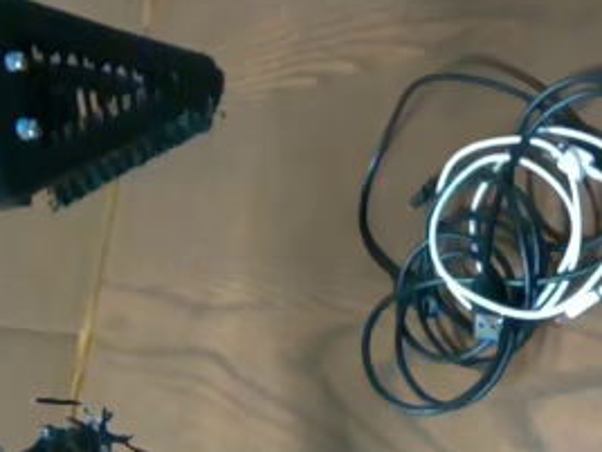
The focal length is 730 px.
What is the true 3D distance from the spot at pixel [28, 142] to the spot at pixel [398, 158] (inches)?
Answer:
11.3
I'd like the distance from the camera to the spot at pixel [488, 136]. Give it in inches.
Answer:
16.5
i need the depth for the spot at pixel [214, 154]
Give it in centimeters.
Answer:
75.1
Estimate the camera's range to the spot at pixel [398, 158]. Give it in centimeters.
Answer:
49.2
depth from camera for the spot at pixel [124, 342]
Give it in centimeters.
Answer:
86.7
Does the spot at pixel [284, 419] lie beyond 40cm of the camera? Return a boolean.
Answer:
True
